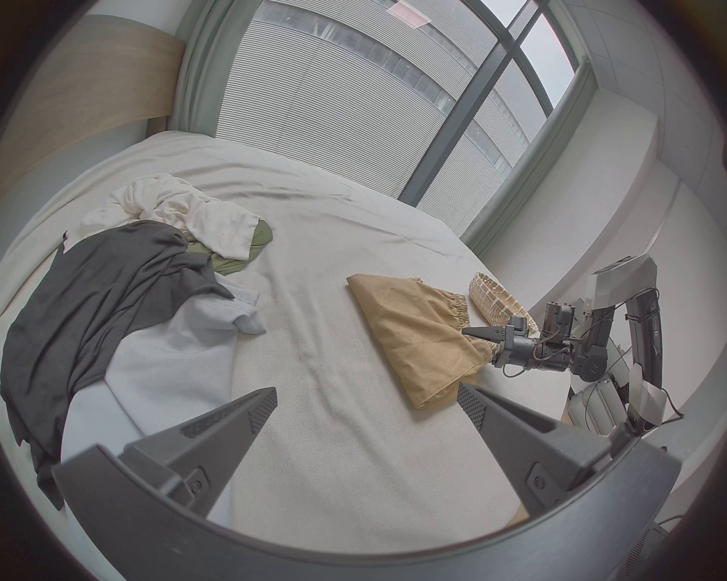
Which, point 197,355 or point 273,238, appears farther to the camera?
point 273,238

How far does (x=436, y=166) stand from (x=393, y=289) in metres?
1.291

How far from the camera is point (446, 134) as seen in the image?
3.502ft

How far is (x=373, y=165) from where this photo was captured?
118.2cm

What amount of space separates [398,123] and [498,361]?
1399 mm

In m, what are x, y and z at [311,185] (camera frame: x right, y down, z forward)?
(-0.193, -0.397, 0.669)

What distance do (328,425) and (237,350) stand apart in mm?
129

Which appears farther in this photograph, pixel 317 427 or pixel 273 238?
pixel 273 238

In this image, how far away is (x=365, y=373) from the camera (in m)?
0.250

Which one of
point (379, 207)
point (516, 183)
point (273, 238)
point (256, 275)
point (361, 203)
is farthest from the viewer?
point (516, 183)

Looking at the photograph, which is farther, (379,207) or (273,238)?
(379,207)

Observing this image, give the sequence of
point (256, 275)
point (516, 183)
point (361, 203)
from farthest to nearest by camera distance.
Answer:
point (516, 183) > point (361, 203) > point (256, 275)

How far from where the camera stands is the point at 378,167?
1201 millimetres

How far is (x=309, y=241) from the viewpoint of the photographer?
399 mm

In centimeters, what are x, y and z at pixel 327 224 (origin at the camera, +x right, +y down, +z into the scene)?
(-9.1, -17.1, 48.6)

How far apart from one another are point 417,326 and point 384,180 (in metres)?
1.303

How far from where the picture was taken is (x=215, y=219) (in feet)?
0.856

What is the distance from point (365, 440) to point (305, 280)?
0.246 m

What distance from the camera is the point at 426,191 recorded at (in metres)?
1.326

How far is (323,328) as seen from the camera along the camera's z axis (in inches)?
10.66

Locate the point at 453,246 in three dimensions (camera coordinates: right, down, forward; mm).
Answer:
(516, -253, 1041)

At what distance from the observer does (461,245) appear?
3.886ft

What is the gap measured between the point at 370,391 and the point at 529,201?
7.480 feet
